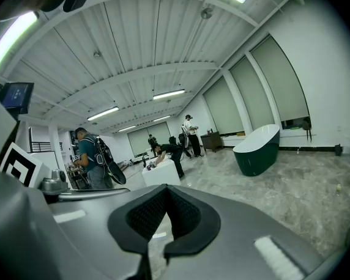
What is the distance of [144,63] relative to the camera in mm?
1679

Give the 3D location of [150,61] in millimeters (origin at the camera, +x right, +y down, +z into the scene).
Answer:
(-532, -1806, 1670)

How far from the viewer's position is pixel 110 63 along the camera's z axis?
1.261 meters

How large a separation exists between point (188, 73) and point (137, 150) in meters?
4.366

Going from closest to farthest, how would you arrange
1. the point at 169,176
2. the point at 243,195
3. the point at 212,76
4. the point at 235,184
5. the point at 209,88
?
1. the point at 243,195
2. the point at 235,184
3. the point at 169,176
4. the point at 212,76
5. the point at 209,88

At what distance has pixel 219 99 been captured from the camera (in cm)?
323.3

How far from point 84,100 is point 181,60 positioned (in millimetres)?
2864

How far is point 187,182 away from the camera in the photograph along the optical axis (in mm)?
1998

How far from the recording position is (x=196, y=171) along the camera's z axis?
2390 mm

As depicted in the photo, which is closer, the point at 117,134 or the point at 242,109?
the point at 242,109

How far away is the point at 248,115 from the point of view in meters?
2.375

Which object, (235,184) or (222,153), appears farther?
(222,153)

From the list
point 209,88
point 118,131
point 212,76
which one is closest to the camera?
point 212,76

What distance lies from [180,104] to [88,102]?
14.013 feet

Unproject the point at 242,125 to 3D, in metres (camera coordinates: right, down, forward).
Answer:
(2.250, -0.474, 2.751)

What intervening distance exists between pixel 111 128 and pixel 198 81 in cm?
477.5

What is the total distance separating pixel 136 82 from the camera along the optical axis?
222.9 centimetres

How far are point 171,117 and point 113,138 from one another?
3521 millimetres

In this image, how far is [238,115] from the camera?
2.722 m

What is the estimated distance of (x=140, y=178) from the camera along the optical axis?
3.047 meters

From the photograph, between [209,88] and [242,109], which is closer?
[242,109]

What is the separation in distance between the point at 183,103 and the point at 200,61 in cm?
287.6

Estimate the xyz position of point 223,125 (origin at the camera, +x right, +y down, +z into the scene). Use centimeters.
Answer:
(199.4, -60.8, 356.6)
